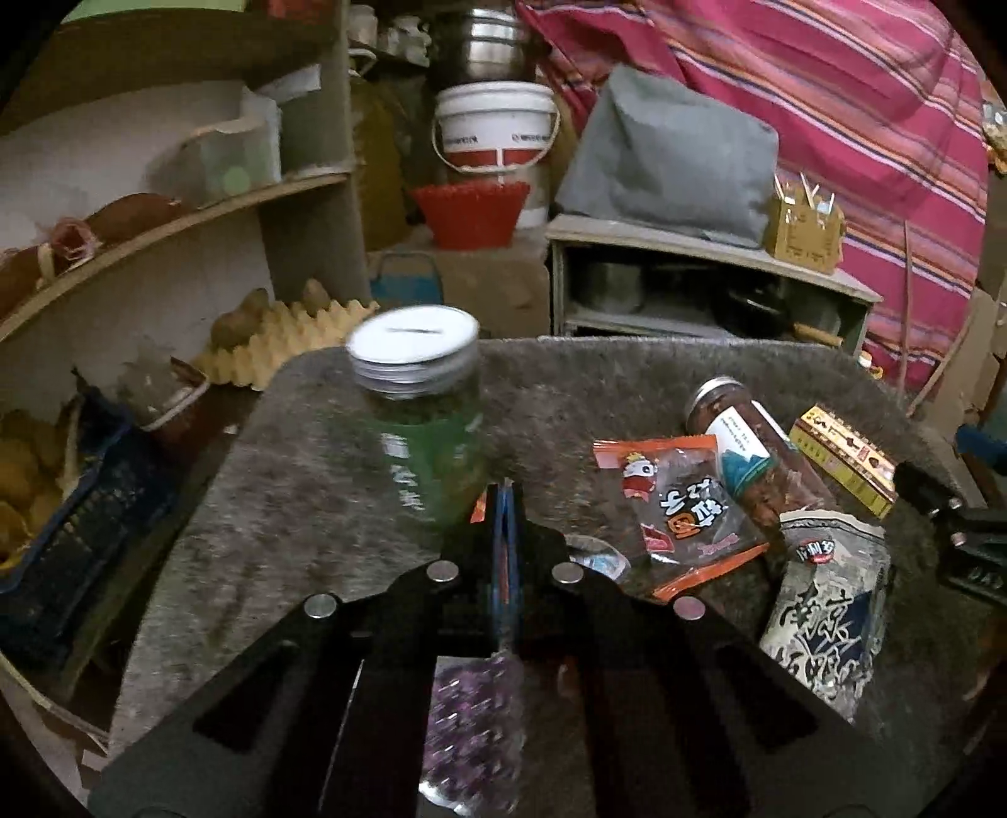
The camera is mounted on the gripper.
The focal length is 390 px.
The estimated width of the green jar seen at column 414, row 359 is 0.051 metres.
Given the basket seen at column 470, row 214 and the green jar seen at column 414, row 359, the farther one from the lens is the basket.
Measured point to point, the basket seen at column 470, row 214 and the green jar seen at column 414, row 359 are 0.608 metres apart.
